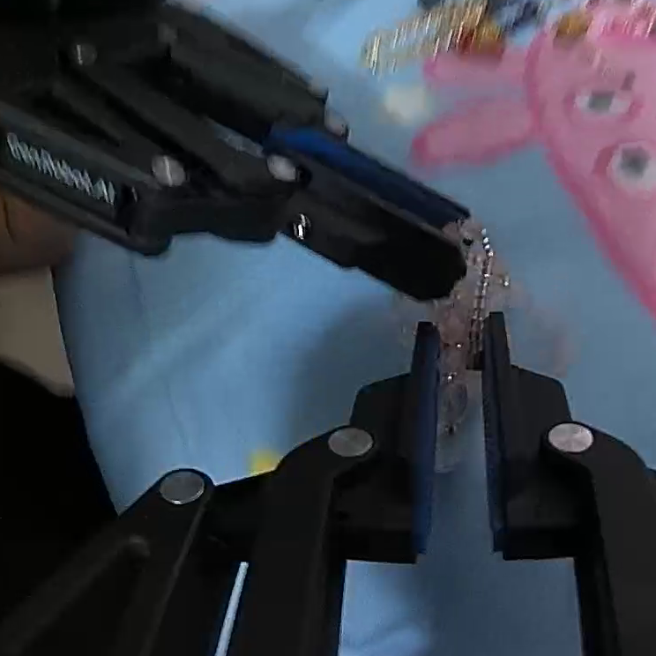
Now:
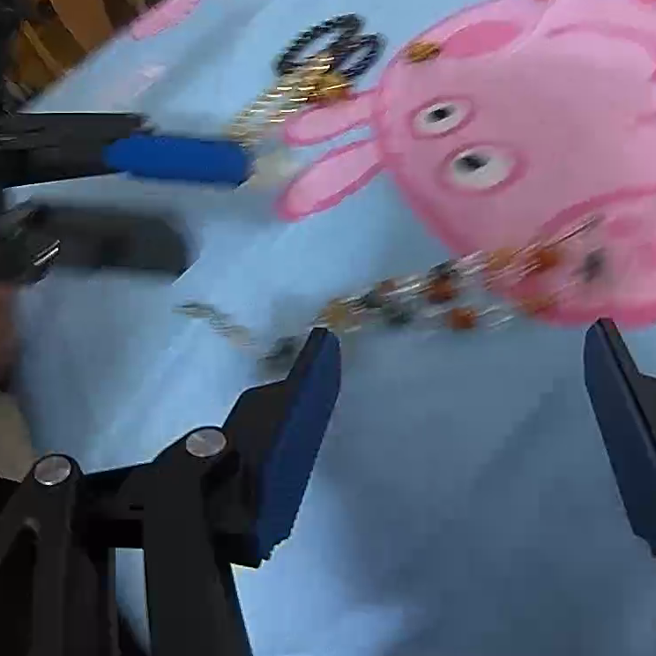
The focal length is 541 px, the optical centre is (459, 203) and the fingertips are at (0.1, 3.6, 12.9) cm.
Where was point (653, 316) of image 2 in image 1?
out of view
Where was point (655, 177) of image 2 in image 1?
out of view
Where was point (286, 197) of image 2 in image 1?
[424, 139]
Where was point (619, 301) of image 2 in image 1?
out of view
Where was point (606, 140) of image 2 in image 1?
out of view
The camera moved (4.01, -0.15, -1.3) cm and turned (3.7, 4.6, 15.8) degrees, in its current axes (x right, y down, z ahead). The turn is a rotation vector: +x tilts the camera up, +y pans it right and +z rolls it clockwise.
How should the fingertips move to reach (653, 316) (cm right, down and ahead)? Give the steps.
In image 1: out of view, so can't triangulate
Depth by eye ≈ 14.6 cm
Right of the camera ≈ 5.6 cm
Down from the camera ≈ 3.3 cm
Offset = (right, down, depth) - fingertips = (5.6, 3.3, 14.6) - (0.1, 3.6, 12.9) = (5.5, -0.3, 1.7) cm
Would closing now pinch that exact spot? no
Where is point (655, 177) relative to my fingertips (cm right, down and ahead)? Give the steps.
In image 1: out of view, so can't triangulate
Depth by eye ≈ 18.7 cm
Right of the camera ≈ 7.1 cm
Down from the camera ≈ -0.9 cm
Offset = (right, down, depth) - fingertips = (7.1, -0.9, 18.7) - (0.1, 3.6, 12.9) = (7.0, -4.5, 5.8) cm
Would closing now pinch that exact spot? no
